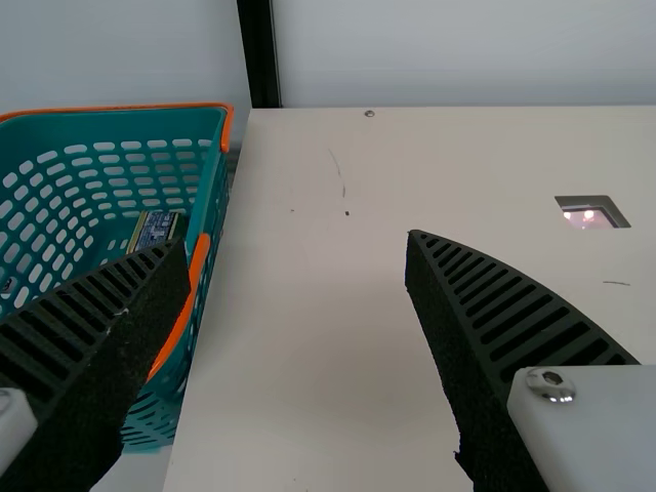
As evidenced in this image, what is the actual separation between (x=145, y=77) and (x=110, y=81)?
0.185 ft

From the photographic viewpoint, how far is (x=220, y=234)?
0.413 metres

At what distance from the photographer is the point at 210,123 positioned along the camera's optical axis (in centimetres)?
50.5

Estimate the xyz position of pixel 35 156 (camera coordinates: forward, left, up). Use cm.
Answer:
(48.8, 36.2, 10.3)

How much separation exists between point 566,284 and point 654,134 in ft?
1.094

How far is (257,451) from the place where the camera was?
0.271 meters

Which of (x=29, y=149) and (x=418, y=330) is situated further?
(x=29, y=149)

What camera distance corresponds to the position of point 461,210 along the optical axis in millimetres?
436

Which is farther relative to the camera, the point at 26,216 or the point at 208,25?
the point at 208,25

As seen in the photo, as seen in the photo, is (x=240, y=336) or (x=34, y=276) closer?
(x=240, y=336)

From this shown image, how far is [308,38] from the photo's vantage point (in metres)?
0.567

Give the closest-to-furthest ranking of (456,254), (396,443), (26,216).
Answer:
(456,254) < (396,443) < (26,216)

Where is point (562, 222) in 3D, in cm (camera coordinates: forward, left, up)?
(42.4, -25.0, 1.8)

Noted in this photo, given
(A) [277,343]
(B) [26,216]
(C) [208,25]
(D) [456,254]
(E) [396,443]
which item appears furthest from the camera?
(C) [208,25]

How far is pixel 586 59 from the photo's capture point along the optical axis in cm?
59.4

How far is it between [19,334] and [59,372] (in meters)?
0.013

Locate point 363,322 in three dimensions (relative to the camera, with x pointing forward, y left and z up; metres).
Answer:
(0.342, -0.030, -0.070)

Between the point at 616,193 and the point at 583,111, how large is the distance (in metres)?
0.186

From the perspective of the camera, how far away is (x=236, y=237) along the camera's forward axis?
41.0 cm

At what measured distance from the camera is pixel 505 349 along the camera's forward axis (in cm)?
8.3

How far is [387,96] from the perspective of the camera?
2.074 feet

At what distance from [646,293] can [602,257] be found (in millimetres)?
48

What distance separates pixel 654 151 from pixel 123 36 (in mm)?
742
